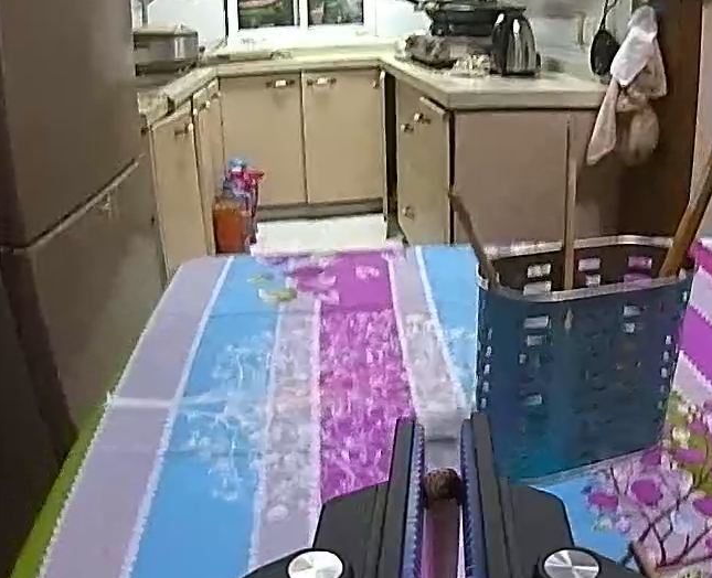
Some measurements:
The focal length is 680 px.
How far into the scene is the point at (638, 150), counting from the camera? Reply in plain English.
Maybe 1.60 m.

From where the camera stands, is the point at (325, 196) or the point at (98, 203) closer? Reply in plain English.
The closer one is the point at (98, 203).

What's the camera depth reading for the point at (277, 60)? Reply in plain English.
It's 3.07 m away.

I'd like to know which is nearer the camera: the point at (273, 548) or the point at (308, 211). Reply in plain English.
That's the point at (273, 548).

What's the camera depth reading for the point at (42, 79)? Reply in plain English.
Roughly 0.86 m.

